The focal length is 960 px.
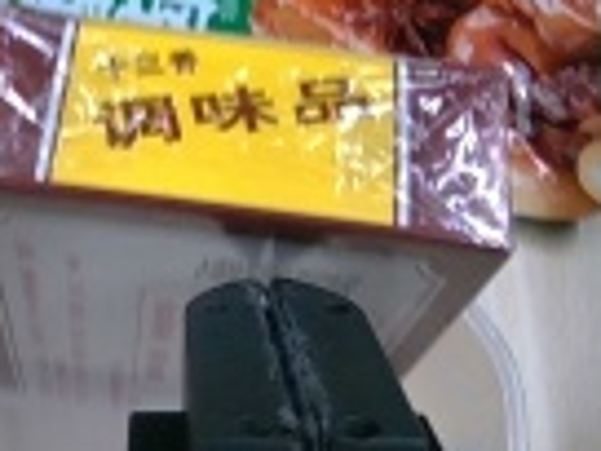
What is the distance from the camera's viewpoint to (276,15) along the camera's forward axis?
0.269 meters

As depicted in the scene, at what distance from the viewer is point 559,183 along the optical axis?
0.258 m

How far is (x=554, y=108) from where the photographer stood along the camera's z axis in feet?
0.894

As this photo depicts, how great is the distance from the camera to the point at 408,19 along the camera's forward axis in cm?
27.6
